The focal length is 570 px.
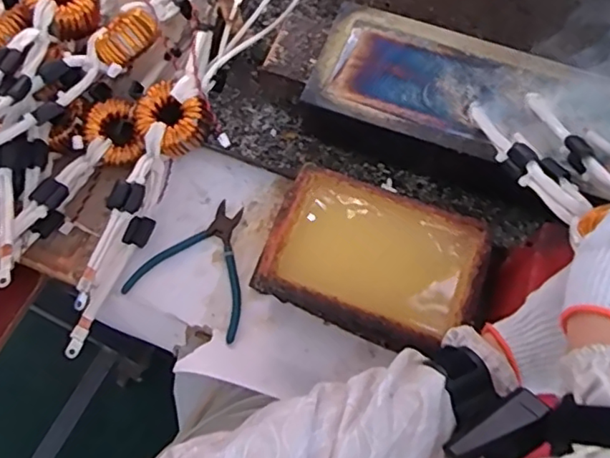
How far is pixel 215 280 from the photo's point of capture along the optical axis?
24.03 inches

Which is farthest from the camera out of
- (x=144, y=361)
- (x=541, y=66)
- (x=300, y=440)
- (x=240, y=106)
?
(x=144, y=361)

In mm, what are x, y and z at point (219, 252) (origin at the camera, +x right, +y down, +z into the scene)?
(-93, 26, 620)

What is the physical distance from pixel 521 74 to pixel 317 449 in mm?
448

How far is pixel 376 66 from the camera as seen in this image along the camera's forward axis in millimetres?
607

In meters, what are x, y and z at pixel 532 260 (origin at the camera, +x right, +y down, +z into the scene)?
(0.201, 0.027, 0.505)

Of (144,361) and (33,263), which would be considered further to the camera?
(144,361)

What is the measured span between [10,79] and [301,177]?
31.4 cm

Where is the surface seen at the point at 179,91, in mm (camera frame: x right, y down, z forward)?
(-134, -146, 611)

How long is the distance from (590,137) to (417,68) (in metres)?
0.185

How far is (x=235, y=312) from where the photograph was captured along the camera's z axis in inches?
23.18

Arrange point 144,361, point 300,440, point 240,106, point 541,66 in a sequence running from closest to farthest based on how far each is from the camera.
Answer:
point 300,440
point 541,66
point 240,106
point 144,361

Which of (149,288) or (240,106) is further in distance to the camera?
(240,106)

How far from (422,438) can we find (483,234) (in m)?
0.248

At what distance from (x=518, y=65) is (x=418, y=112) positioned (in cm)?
12.1

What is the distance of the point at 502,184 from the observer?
2.044 ft

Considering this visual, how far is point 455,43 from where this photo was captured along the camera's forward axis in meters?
0.618

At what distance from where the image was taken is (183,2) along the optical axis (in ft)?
2.188

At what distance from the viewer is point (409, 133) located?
57.8 centimetres

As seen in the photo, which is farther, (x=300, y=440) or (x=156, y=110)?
(x=156, y=110)

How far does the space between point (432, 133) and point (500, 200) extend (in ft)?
0.384

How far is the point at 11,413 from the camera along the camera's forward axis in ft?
4.071

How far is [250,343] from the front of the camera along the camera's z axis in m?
0.579
